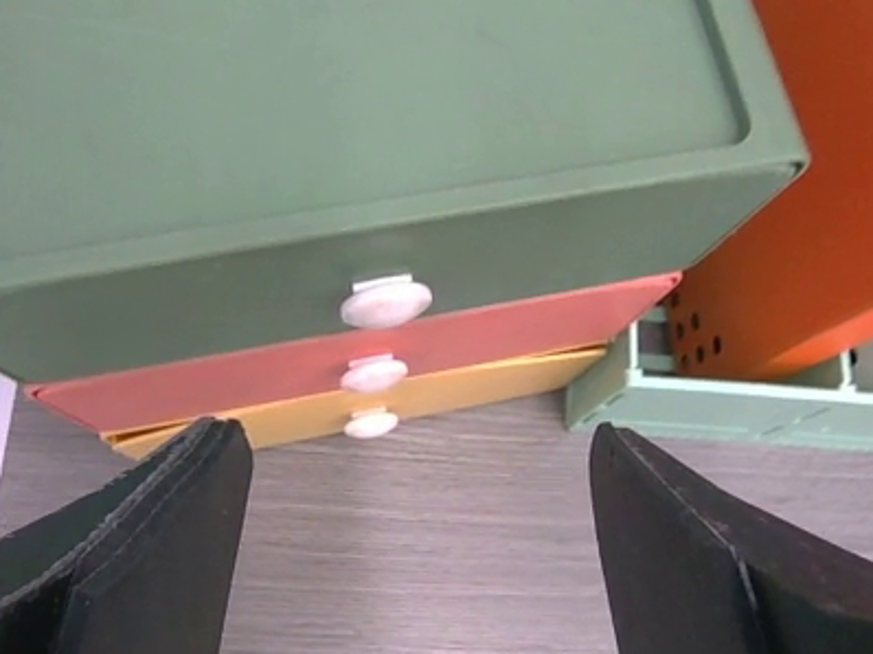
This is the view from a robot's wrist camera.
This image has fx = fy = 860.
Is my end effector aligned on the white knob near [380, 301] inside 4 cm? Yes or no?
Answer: yes
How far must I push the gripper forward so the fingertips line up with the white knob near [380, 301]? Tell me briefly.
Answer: The white knob near [380, 301]: 5.0 cm.
